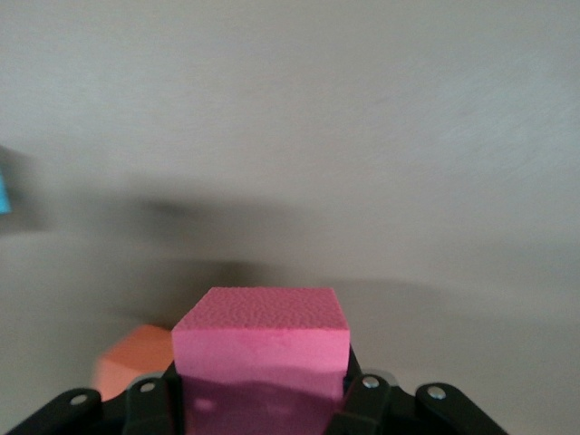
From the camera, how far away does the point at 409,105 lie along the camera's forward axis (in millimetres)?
245

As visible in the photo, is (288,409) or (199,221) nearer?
(288,409)

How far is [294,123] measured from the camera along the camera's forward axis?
257mm

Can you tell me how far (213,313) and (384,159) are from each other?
0.174m

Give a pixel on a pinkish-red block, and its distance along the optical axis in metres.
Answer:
(261, 349), 0.113 metres

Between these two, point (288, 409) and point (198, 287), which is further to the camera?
point (198, 287)

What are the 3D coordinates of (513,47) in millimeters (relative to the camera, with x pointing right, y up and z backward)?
(148, 115, -232)

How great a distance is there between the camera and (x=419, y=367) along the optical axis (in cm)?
27.2

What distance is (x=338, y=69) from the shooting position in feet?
0.813

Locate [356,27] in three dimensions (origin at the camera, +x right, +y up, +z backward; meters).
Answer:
(0.045, 0.133, -0.242)

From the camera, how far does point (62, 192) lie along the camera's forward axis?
289 mm

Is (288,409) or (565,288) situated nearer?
(288,409)

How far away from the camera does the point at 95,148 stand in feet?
0.917

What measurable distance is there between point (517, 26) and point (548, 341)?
22.3 centimetres

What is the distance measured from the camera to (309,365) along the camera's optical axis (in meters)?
0.114

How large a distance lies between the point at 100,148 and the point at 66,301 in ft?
0.454

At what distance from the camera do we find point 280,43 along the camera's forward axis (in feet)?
0.821

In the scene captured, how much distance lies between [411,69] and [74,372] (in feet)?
1.235
